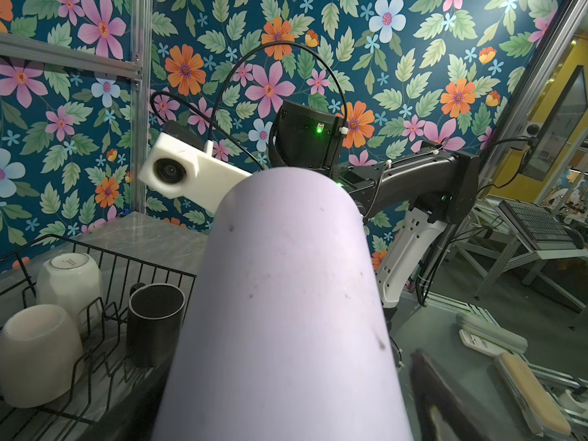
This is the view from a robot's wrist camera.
### Estimate how far from the lens the white mug at (68, 278) is. Answer in cm.
About 38.6 cm from the camera.

### Is the black mug at (154, 321) more distant from the camera than 30 cm? Write 1 for yes and 0 for no.
1

### depth of the spot at pixel (19, 355)
Answer in cm.
The depth is 30.0 cm.

### what depth is the spot at pixel (429, 31) at
Answer in cm.
59.9 cm, roughly.

### I'm trying to figure out if the spot at pixel (80, 310) or the spot at pixel (43, 318) is closer to the camera. Which?
The spot at pixel (43, 318), I think.

